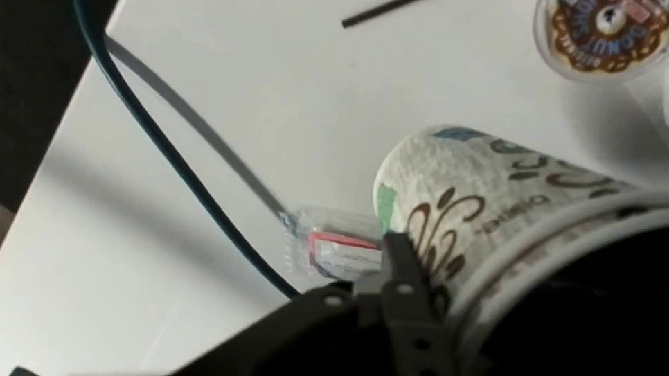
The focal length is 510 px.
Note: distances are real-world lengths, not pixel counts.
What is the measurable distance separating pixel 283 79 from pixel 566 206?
202mm

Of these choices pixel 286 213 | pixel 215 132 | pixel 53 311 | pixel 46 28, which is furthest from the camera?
pixel 46 28

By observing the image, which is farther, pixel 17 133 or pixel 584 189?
pixel 17 133

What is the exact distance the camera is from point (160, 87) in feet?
1.014

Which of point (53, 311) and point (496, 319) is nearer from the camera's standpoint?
point (496, 319)

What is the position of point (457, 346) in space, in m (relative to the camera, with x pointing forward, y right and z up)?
(0.113, 0.027, -0.035)

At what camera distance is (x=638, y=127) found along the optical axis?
0.255 metres

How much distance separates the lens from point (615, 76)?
19.4cm

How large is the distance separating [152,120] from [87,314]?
313 mm

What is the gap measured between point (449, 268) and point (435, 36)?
0.156m

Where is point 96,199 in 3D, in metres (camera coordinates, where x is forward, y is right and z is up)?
(0.395, -0.187, -0.009)

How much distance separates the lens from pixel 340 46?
10.44 inches

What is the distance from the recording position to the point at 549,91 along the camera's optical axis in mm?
254

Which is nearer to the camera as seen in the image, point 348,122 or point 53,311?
point 348,122

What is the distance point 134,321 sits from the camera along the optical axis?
50.2 cm

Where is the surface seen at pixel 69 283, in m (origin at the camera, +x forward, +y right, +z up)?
(0.489, -0.261, -0.094)

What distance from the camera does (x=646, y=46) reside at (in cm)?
18.6

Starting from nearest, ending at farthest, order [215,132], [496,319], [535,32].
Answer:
[496,319] → [535,32] → [215,132]

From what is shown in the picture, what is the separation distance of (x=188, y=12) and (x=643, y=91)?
22.8cm

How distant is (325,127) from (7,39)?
4.679 feet

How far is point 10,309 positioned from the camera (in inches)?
22.30

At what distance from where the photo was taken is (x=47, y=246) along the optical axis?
1.503 ft

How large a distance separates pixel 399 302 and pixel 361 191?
0.670 feet
